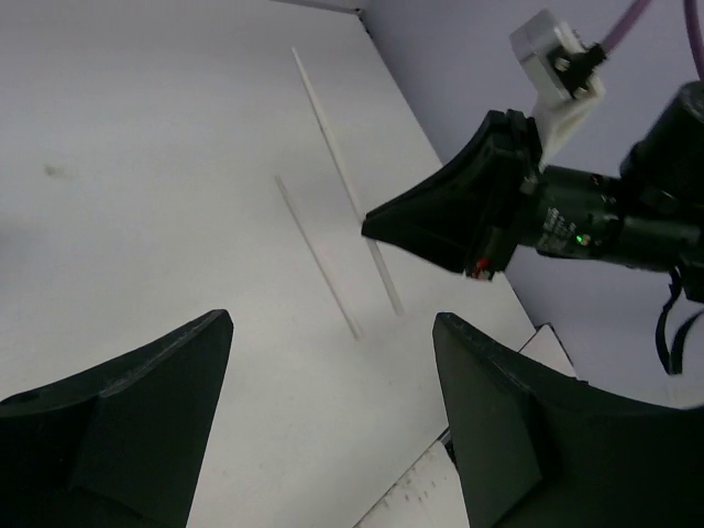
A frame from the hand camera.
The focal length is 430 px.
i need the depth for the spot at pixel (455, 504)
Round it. 52 centimetres
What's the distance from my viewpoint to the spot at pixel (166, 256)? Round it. 42 centimetres
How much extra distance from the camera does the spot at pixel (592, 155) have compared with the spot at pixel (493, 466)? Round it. 59 centimetres
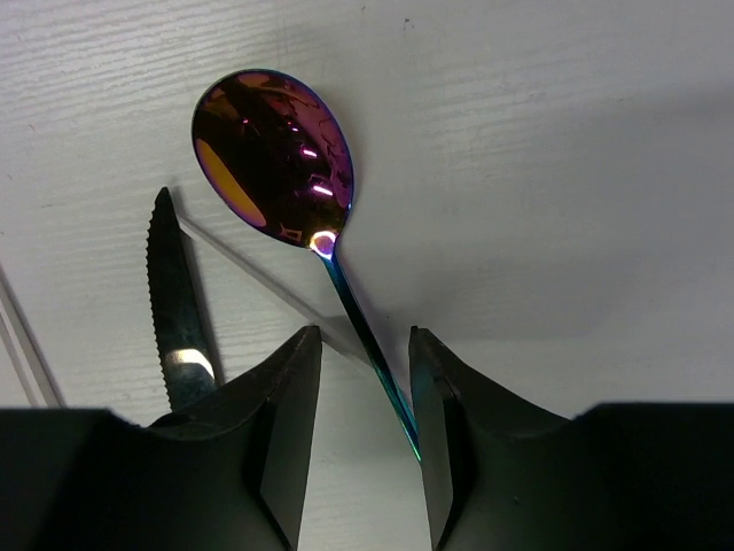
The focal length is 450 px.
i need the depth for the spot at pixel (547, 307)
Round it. 15 centimetres
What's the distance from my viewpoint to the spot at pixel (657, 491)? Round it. 3 centimetres
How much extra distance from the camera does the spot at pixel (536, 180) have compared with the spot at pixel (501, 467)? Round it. 9 centimetres
